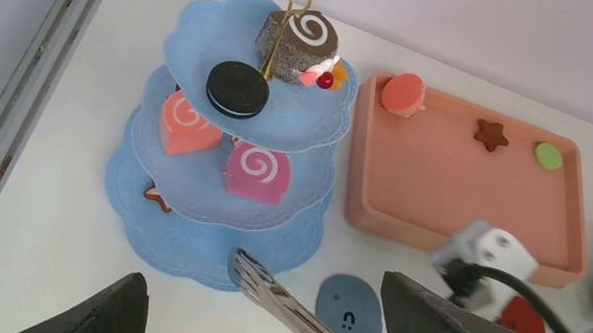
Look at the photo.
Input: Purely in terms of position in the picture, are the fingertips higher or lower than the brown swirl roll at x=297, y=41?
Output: lower
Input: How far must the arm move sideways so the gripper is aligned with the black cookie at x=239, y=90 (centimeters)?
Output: left 2.0
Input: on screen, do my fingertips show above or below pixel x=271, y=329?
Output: above
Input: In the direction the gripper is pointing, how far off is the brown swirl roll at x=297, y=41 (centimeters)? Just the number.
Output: 24.0
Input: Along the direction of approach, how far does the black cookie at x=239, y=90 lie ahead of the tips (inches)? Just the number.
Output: 8.1
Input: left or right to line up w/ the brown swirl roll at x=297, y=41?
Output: right
